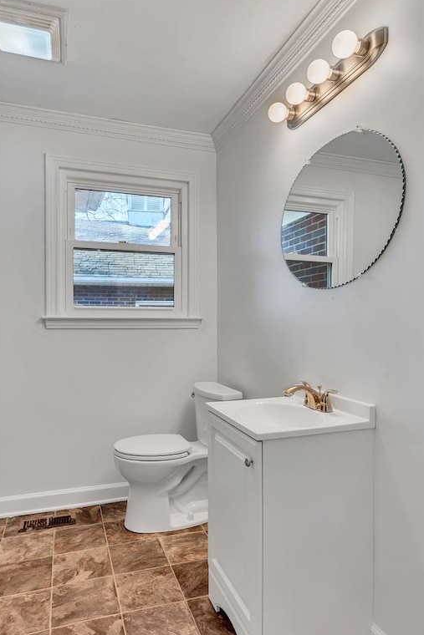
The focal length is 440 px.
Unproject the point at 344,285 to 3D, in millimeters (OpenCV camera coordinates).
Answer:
(502, -122, 1668)

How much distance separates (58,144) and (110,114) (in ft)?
1.21

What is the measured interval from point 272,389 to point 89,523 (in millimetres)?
1313

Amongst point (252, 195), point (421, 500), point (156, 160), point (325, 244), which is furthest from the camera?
point (156, 160)

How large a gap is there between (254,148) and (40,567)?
7.85ft

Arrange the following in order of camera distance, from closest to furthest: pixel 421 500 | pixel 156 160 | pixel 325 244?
pixel 421 500, pixel 325 244, pixel 156 160

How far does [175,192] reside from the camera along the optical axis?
3022 mm

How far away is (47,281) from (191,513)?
5.29 feet

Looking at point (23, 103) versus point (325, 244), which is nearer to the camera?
point (325, 244)

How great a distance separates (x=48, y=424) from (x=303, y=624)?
1851 millimetres

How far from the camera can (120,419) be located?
9.22 ft

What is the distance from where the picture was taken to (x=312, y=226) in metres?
1.88

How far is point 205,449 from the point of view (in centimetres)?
250

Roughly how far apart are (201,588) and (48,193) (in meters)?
2.28

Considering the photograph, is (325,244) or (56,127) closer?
(325,244)

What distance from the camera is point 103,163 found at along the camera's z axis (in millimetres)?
2783

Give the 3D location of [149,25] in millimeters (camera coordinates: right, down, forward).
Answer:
(-270, -1254, 1884)

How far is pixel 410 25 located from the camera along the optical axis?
136cm

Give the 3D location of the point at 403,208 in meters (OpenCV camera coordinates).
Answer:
(0.60, -0.34, 1.37)

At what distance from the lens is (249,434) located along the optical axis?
4.49 ft

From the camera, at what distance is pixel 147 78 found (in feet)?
7.50

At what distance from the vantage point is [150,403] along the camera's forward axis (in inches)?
113

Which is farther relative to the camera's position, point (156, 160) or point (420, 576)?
point (156, 160)
